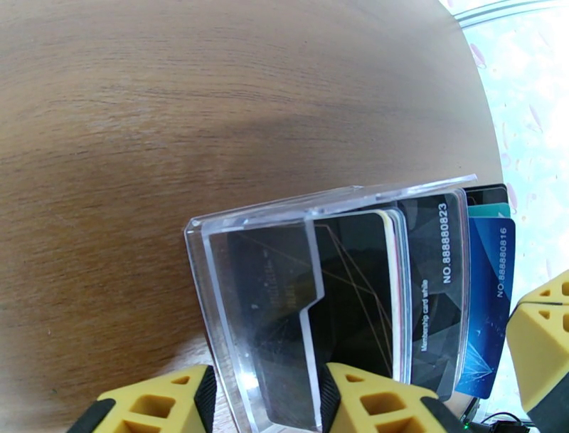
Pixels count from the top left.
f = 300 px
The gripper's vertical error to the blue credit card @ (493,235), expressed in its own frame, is 1.4 in up.
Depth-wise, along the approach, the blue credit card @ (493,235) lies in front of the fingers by 0.9 in.
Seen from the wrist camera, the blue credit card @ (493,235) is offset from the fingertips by 3.5 in right.
